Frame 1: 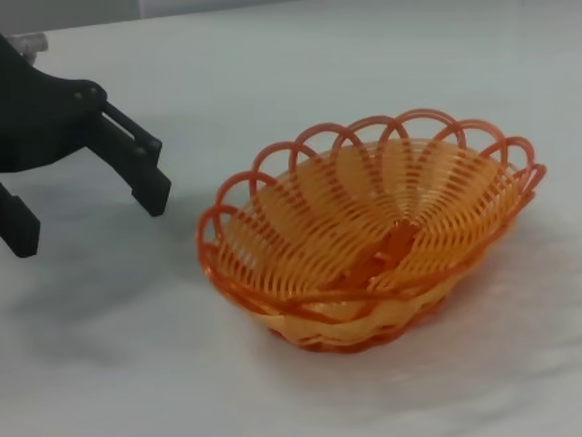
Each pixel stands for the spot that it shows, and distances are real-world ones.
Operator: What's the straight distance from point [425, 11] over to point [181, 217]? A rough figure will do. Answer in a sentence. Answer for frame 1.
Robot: Taking depth into account, point [425, 11] and point [181, 217] are 411 millimeters apart.
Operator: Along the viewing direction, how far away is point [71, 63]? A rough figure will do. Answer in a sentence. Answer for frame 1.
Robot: From the lens, point [71, 63] is about 641 millimeters away.
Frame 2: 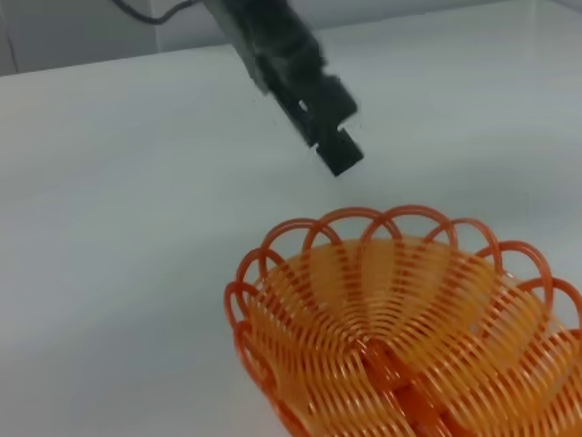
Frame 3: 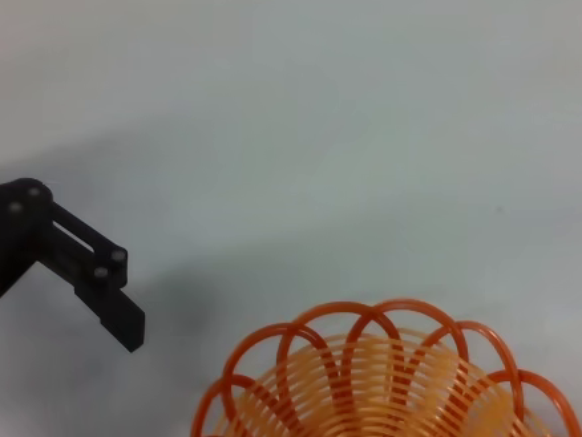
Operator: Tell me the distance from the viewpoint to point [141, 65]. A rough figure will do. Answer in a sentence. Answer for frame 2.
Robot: The camera is separated from point [141, 65] by 739 millimeters.
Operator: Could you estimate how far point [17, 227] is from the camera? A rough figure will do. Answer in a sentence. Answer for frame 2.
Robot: The estimated depth of point [17, 227] from the camera is 466 millimeters.
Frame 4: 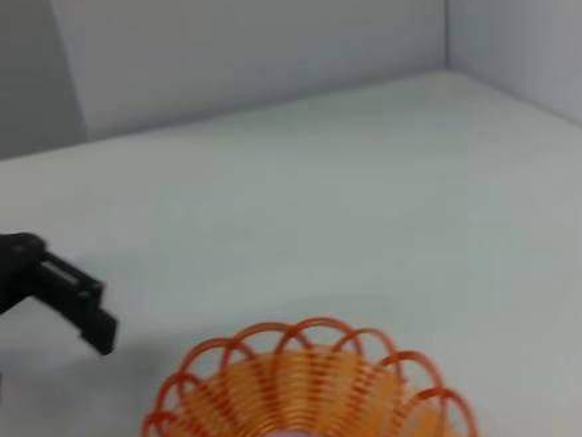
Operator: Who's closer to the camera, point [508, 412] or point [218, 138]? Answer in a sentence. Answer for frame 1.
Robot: When point [508, 412] and point [218, 138] are compared by distance to the camera, the closer is point [508, 412].
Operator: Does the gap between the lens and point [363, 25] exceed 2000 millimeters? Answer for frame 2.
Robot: no
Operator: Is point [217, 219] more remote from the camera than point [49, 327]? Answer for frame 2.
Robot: yes
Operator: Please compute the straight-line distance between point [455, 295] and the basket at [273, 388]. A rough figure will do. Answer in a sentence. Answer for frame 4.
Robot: A string stretched from point [455, 295] to the basket at [273, 388] would measure 138 millimeters.
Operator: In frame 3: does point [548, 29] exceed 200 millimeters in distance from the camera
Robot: yes
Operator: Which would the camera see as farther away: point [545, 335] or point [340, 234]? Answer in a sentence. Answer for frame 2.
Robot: Between point [545, 335] and point [340, 234], the more distant from the lens is point [340, 234].
